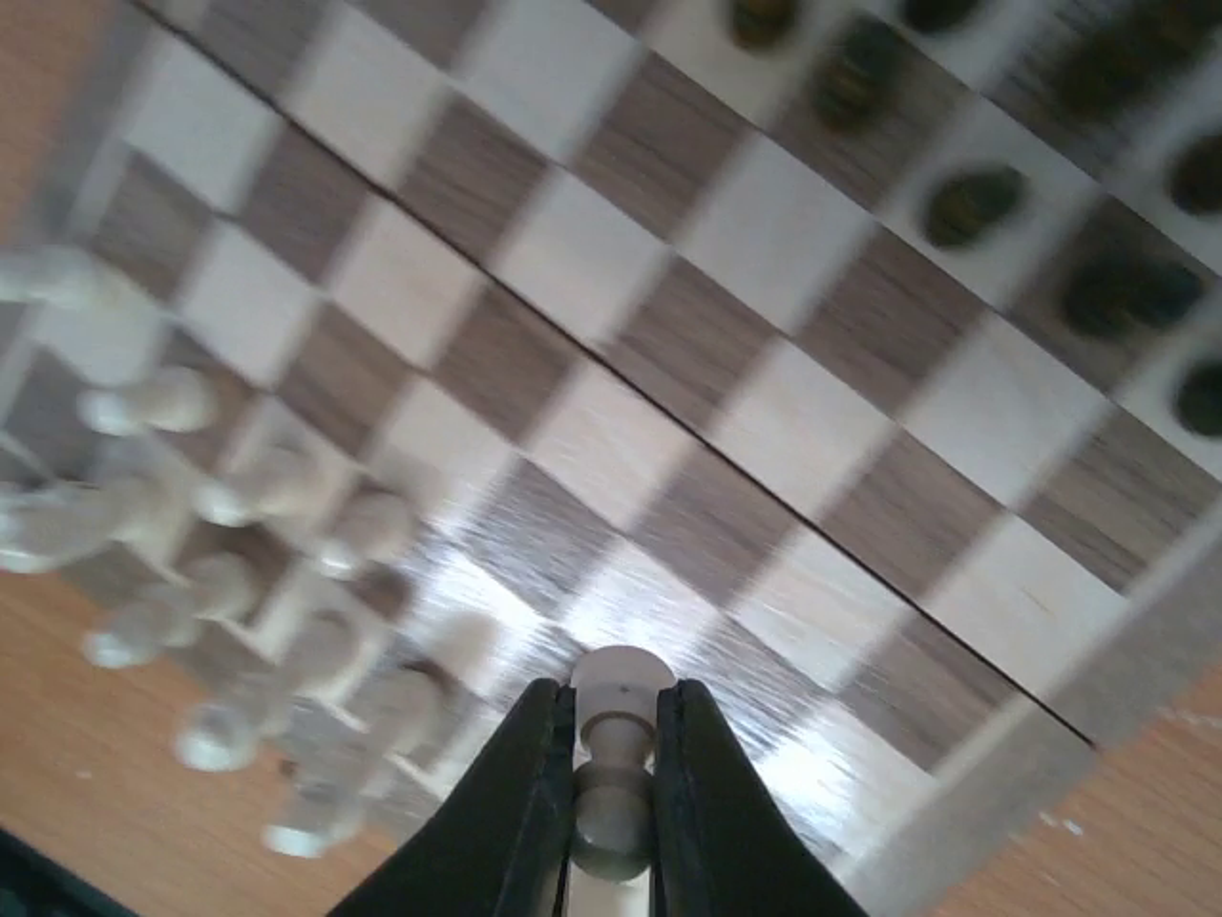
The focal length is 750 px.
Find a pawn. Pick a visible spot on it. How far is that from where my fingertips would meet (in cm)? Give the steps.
Where the fingertips would meet: at (621, 710), depth ≈ 9.6 cm
Pawn: at (273, 486), depth ≈ 17.7 cm
Forward = object depth - fingertip depth = 17.7 - 9.6 = 8.1 cm
Right of the fingertips ≈ -8.2 cm
Down from the fingertips ≈ -2.5 cm
Distance = √(forward² + right² + down²) = √(8.1² + (-8.2)² + (-2.5)²) = 11.8 cm
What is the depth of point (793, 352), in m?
0.16
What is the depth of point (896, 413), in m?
0.16
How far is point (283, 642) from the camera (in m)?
0.20
